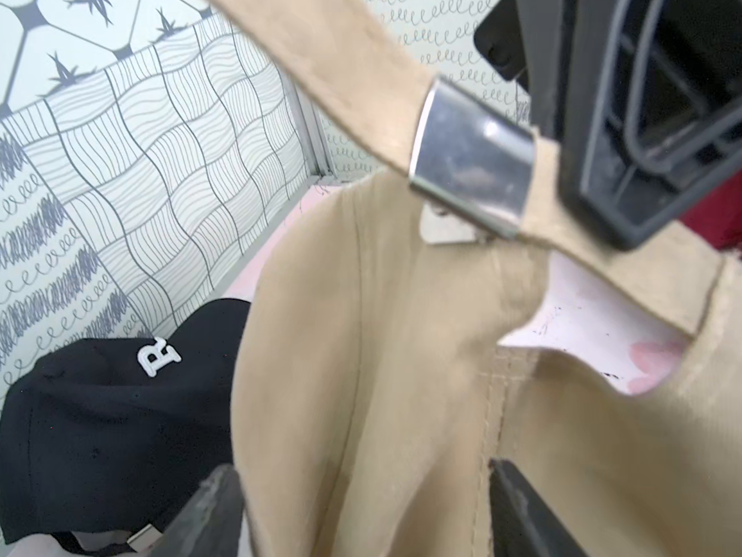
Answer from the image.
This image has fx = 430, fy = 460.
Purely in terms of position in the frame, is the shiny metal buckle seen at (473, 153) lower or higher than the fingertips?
Higher.
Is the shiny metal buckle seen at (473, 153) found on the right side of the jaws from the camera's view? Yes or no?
Yes.
